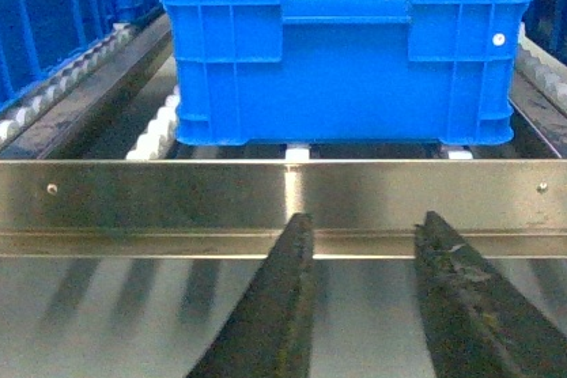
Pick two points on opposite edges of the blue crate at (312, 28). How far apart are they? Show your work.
Real size ≈ 29.4 cm
Edges: (173, 29), (519, 27)
Size in the image = √((519 - 173)² + (29 - 27)²) = 346 px
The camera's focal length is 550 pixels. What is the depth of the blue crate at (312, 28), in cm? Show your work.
Distance = focal length × real size / size in the image = 550 × 29.4 / 346 = 46.7 cm
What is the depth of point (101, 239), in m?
0.484
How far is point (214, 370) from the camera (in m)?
0.066
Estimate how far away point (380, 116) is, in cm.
49.9
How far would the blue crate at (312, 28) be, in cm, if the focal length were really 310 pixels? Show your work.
Distance = focal length × real size / size in the image = 310 × 29.4 / 346 = 26.3 cm
